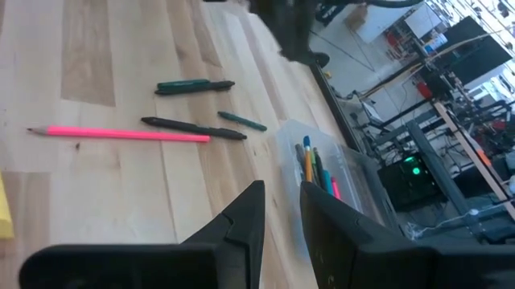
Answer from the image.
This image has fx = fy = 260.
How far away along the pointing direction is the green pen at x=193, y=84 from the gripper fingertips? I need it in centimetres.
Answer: Something like 26.6 cm.
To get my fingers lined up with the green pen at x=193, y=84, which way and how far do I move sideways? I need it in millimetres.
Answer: I'd say 99 mm left.
